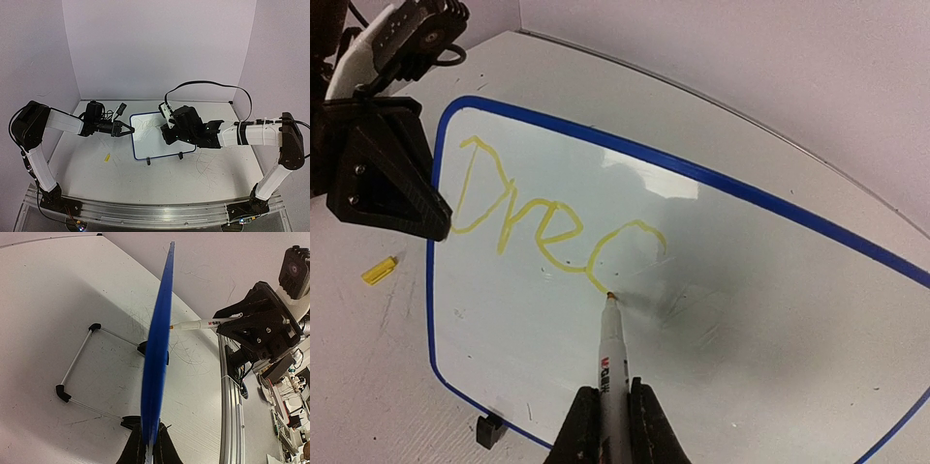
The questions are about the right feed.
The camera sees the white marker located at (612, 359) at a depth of 10.7 cm.
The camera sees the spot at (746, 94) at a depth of 47.8 cm.
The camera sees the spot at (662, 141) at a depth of 42.3 cm.
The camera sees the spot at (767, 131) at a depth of 48.3 cm.
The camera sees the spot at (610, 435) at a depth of 7.1 cm.
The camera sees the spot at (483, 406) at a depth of 21.4 cm.
